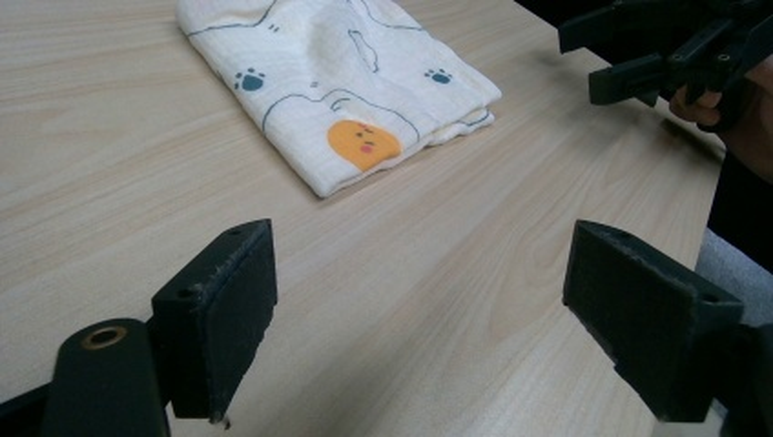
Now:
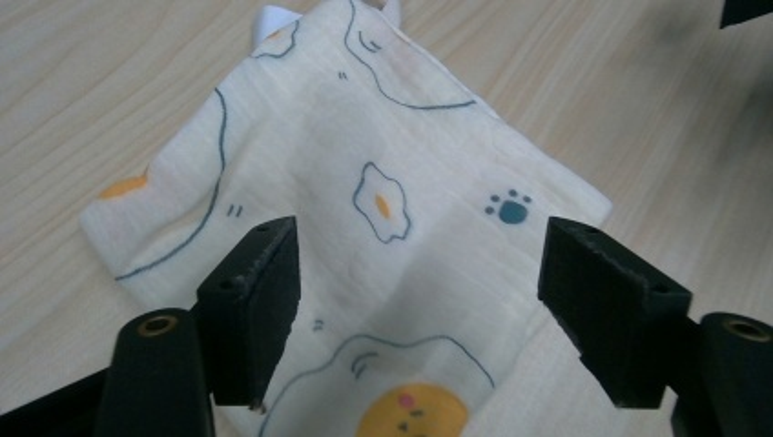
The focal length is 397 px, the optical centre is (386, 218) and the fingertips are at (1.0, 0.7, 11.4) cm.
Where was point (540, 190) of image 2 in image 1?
[458, 74]
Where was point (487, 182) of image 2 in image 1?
[427, 63]
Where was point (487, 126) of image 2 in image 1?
[430, 40]
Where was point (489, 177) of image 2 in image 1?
[429, 61]
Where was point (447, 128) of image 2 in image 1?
[407, 37]
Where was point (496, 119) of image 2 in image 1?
[436, 39]
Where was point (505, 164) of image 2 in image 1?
[439, 58]
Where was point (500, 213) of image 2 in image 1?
[433, 77]
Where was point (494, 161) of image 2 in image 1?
[433, 55]
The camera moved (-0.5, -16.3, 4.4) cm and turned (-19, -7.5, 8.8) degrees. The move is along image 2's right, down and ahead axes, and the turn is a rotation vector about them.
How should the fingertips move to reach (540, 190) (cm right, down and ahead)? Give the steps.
Same point in image 1: (458, 74)
Lens distortion: small
With the camera's turn undone = (458, 74) rotated by (19, 7.5, -8.8) degrees = (495, -129)
Disparity in y = -129 − 190 = -319 px
Pixels from centre = -129 − 218 = -347 px
Depth = (focal length × move down − pixels from centre × move ahead) / disparity = (397 × (-16.3) − (-347) × 4.4) / (-319) = (-6471.1 − (-1526.8)) / (-319) = -4944.3 / (-319) = 15.5 cm
Right of the camera = (x − centre x) × depth / focal length = (540 − 386) × 15.5 / 397 = 6.0 cm
Down from the camera = (y − centre y) × depth / focal length = (190 − 218) × 15.5 / 397 = -1.1 cm
Offset = (right, down, depth) − fingertips = (6.0, -1.1, 15.5) − (1.0, 0.7, 11.4) = (5.0, -1.8, 4.1) cm
Would the fingertips close on that exact spot? no
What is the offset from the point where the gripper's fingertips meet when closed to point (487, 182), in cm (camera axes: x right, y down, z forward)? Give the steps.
Same point in image 1: (427, 63)
Lens distortion: small
With the camera's turn undone = (427, 63) rotated by (19, 7.5, -8.8) degrees = (454, -135)
Disparity in y = -135 − 182 = -317 px
Pixels from centre = -135 − 218 = -353 px
Depth = (focal length × move down − pixels from centre × move ahead) / disparity = (397 × (-16.3) − (-353) × 4.4) / (-317) = (-6471.1 − (-1553.2)) / (-317) = -4917.9 / (-317) = 15.5 cm
Right of the camera = (x − centre x) × depth / focal length = (487 − 386) × 15.5 / 397 = 3.9 cm
Down from the camera = (y − centre y) × depth / focal length = (182 − 218) × 15.5 / 397 = -1.4 cm
Offset = (right, down, depth) − fingertips = (3.9, -1.4, 15.5) − (1.0, 0.7, 11.4) = (2.9, -2.1, 4.1) cm
Would the fingertips close on that exact spot? no
